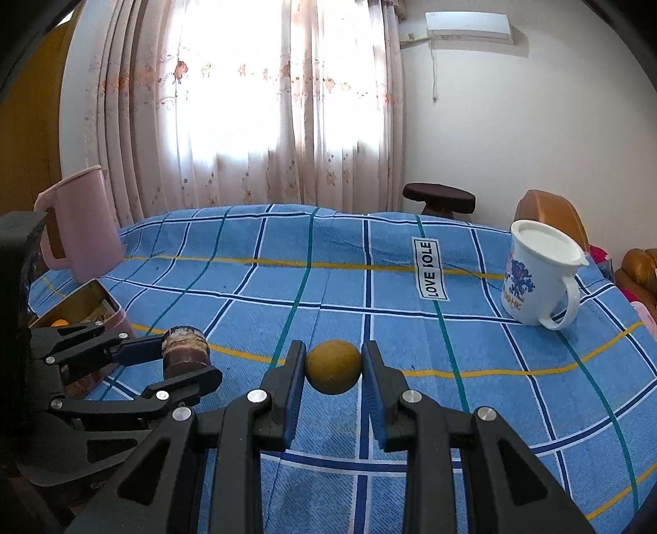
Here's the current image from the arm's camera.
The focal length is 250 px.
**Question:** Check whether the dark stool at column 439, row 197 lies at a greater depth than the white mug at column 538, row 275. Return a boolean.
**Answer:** true

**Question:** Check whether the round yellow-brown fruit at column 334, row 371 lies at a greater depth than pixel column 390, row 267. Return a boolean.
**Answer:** false

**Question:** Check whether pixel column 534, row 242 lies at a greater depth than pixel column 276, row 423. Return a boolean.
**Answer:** true

